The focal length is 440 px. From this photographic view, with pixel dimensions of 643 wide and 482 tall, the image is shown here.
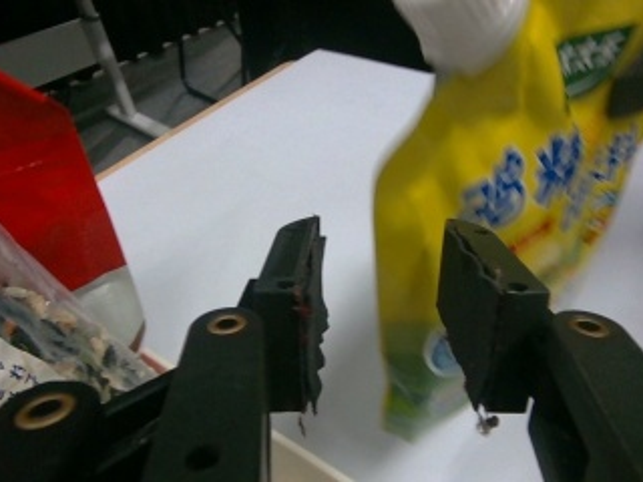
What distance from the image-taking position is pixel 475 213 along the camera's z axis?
132 mm

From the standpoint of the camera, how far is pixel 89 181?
6.49 inches

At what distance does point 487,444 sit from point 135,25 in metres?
2.36

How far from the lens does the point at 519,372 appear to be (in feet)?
0.24

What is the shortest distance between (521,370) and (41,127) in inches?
6.23

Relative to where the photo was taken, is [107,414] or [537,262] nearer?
[107,414]

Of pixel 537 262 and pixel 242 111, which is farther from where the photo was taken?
pixel 242 111

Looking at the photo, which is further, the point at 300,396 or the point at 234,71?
the point at 234,71

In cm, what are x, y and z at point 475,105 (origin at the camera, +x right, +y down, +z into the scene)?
(4.4, -3.9, 12.3)

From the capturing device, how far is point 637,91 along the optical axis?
137mm

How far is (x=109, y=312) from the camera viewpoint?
200 mm

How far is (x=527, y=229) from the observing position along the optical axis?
0.15 metres

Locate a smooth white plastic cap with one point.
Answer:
(459,27)

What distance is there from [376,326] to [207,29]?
8.399 ft

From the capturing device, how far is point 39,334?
0.14 metres

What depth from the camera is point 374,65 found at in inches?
23.11

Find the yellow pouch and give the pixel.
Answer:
(521, 169)

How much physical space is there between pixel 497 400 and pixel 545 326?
0.02 m

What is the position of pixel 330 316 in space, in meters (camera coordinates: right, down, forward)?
(0.007, 0.052, 0.304)
